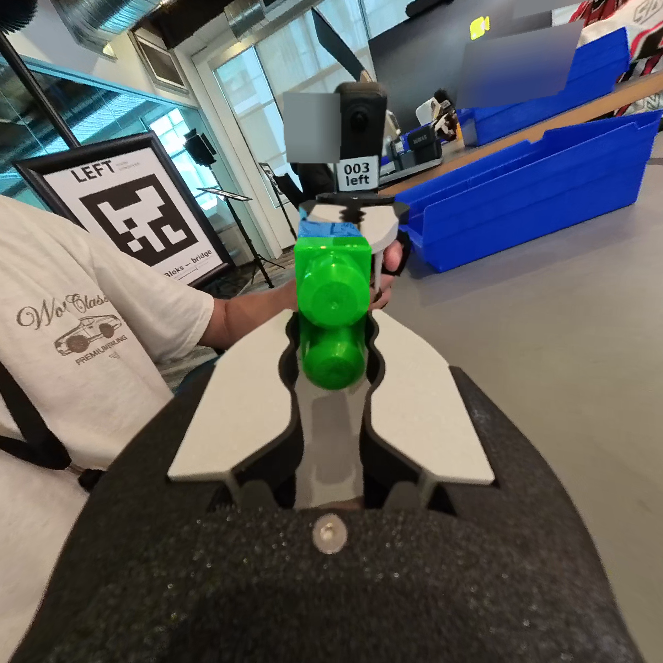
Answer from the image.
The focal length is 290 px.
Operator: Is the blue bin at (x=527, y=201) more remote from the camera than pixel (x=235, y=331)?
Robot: no
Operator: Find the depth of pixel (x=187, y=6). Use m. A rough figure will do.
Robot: 3.48
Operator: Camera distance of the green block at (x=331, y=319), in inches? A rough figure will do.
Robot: 4
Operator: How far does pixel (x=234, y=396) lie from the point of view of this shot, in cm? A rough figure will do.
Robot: 8
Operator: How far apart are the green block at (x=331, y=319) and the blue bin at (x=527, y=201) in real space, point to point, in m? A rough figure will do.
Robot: 0.40
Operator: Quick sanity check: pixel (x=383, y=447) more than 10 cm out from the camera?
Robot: no
